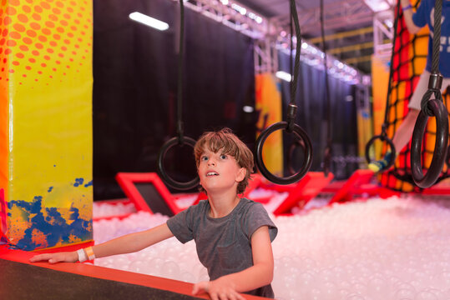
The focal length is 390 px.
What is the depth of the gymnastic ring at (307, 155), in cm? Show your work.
Edges: (282, 121), (282, 184)
Actual span ≈ 18.4 cm
Apparent span = 184 - 121 = 63 px
Depth = focal length * actual span / apparent span = 390 * 18.4 / 63 = 113.9 cm
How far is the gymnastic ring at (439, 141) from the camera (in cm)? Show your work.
Edges: (435, 99), (423, 188)
Actual span ≈ 23.9 cm
Apparent span = sqrt((435 - 423)^2 + (188 - 99)^2) = 90 px
Depth = focal length * actual span / apparent span = 390 * 23.9 / 90 = 103.6 cm
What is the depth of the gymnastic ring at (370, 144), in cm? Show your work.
Edges: (380, 134), (380, 171)
Actual span ≈ 17.7 cm
Apparent span = 171 - 134 = 37 px
Depth = focal length * actual span / apparent span = 390 * 17.7 / 37 = 186.6 cm
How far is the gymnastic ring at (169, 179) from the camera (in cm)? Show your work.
Edges: (178, 136), (178, 190)
Actual span ≈ 18.8 cm
Apparent span = 190 - 136 = 54 px
Depth = focal length * actual span / apparent span = 390 * 18.8 / 54 = 135.8 cm
